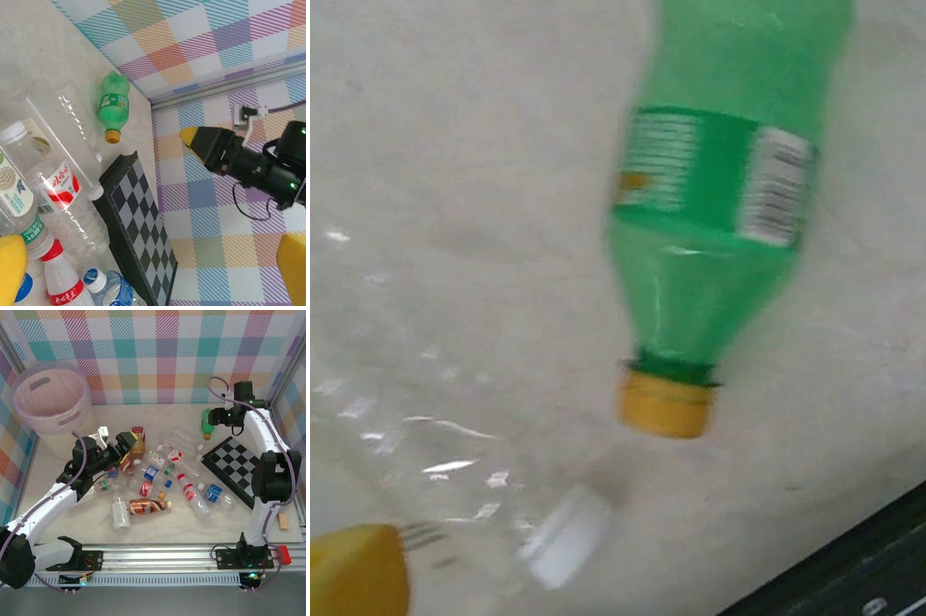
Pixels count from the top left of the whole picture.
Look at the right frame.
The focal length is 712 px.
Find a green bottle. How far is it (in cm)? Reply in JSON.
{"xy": [722, 201], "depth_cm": 18.7}
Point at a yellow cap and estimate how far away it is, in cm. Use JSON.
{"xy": [668, 400], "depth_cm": 20.0}
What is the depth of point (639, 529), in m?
0.249
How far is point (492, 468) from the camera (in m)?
0.262
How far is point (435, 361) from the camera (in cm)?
27.2
